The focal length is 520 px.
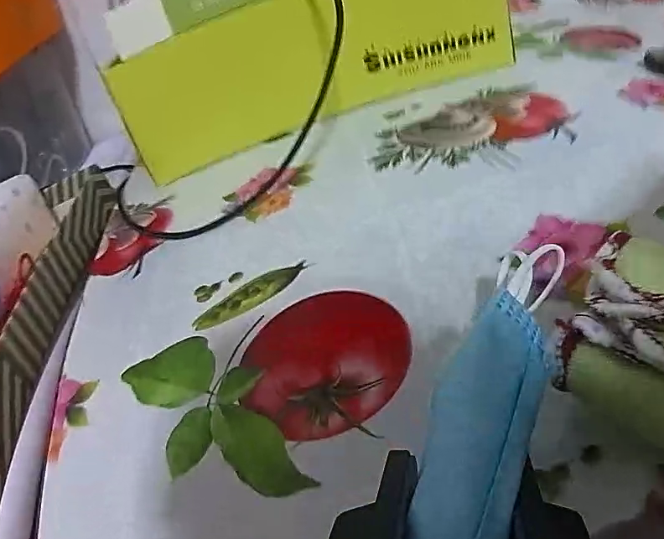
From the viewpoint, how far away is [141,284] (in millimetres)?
267

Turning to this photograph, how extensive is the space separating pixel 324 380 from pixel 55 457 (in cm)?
13.3

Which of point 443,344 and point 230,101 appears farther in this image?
point 230,101

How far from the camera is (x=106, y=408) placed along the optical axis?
208 millimetres

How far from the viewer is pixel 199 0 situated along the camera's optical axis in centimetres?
28.3

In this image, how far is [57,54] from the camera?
45.0 cm

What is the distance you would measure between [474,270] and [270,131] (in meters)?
0.201

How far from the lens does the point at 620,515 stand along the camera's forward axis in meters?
0.111

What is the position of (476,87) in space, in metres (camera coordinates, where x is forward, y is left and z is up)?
(0.320, -0.090, 0.124)

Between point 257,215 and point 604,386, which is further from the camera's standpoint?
point 257,215

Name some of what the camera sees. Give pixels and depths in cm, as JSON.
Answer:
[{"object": "folded blue face mask", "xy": [485, 412], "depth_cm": 9.9}]

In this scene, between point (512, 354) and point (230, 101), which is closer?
point (512, 354)

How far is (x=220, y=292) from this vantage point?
237 millimetres

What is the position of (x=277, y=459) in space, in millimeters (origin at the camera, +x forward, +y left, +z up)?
(163, 20, -62)

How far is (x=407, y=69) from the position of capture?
1.088 feet

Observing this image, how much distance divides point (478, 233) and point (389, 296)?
0.157 feet

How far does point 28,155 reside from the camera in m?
0.409

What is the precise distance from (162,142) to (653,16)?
0.439 metres
